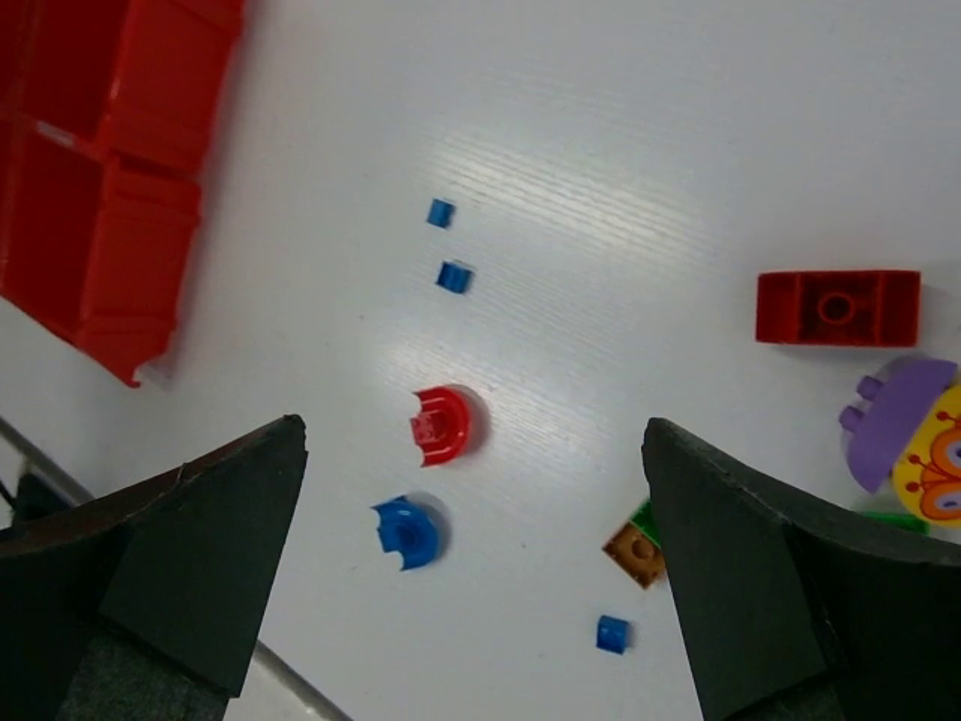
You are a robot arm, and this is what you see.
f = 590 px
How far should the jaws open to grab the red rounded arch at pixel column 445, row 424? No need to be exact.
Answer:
4 centimeters
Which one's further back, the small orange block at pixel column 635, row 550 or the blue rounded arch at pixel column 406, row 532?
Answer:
the blue rounded arch
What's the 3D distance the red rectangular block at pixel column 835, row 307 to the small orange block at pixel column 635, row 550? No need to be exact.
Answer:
16 centimeters
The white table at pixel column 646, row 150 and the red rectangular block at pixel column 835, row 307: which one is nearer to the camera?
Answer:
the red rectangular block
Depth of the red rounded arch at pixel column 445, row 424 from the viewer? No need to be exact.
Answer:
37 centimeters
